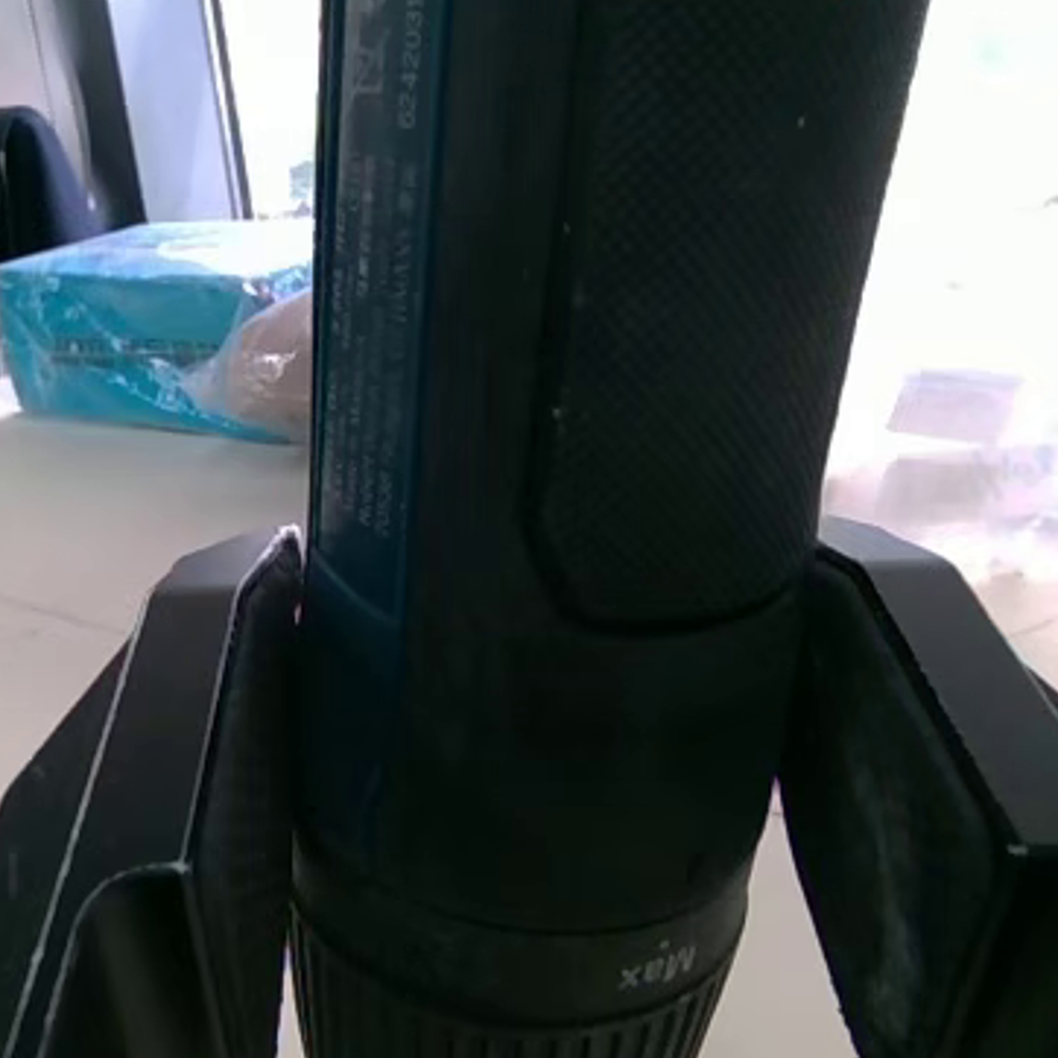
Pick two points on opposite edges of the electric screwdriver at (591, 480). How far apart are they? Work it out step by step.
Actual size ≈ 3.3 cm
Endpoints: (313, 471), (821, 489)
Size in pixels = sqrt((821 - 313)^2 + (489 - 471)^2) = 508 px
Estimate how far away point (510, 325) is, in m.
0.064
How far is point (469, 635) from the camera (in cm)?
7.1
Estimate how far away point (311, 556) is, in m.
0.080
